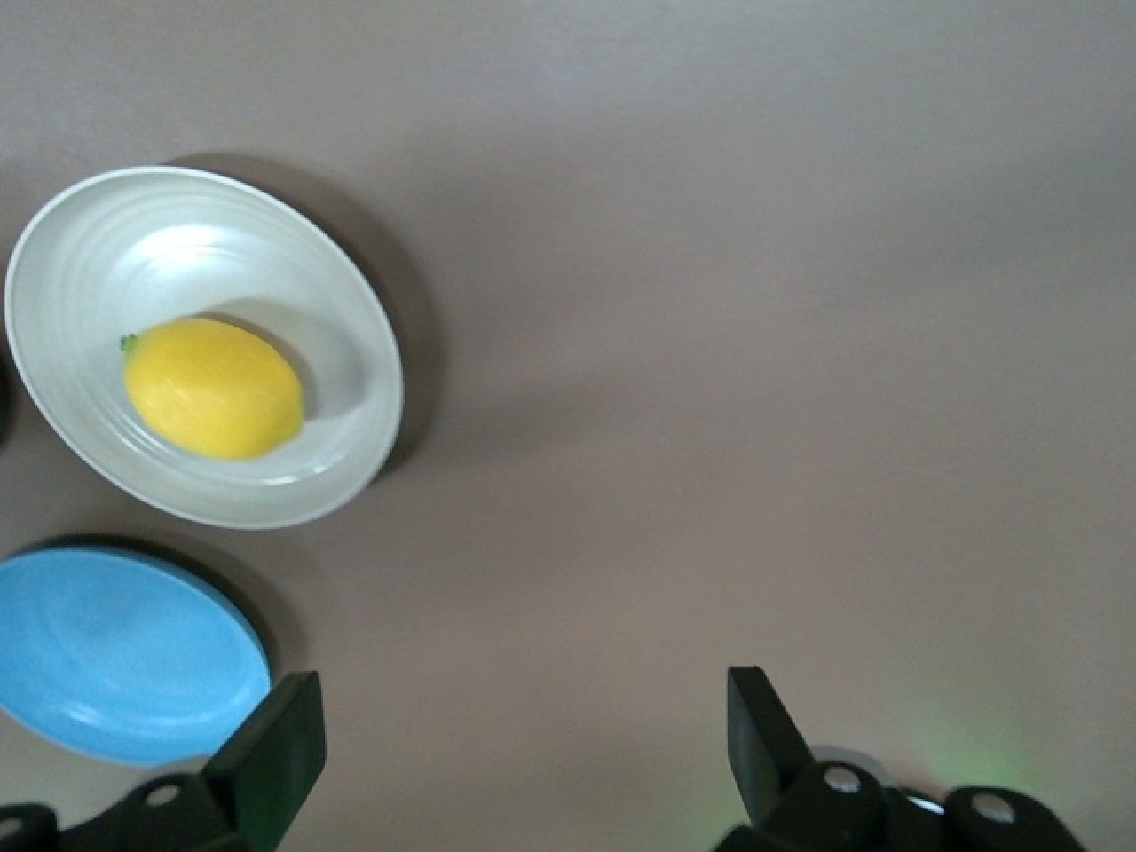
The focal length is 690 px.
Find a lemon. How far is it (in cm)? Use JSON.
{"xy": [213, 387], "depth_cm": 31.7}
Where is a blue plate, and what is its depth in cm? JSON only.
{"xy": [125, 654], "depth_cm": 47.8}
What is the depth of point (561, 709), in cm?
50.5
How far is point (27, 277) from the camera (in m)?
0.34
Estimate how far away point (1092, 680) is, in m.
0.48
